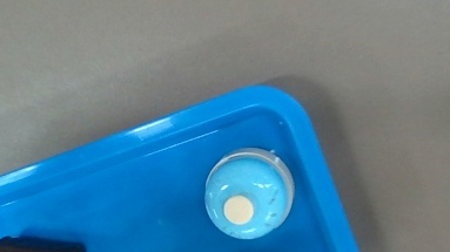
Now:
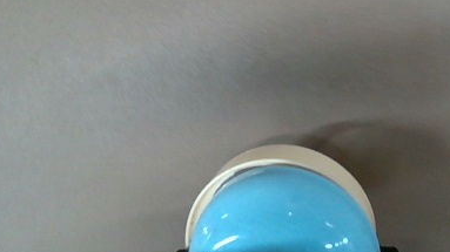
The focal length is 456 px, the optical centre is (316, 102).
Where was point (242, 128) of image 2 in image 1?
out of view
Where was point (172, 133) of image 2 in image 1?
out of view
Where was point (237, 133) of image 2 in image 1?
out of view
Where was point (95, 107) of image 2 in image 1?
out of view
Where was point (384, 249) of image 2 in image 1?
on the gripper
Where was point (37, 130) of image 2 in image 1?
out of view
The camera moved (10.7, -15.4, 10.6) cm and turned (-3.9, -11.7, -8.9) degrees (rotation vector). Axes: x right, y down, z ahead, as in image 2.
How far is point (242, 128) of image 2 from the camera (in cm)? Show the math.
Same point in image 1: out of view, so can't triangulate
Depth by eye ≈ 18.5 cm
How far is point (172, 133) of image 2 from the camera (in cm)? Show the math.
Same point in image 1: out of view, so can't triangulate
Depth by eye ≈ 19.8 cm
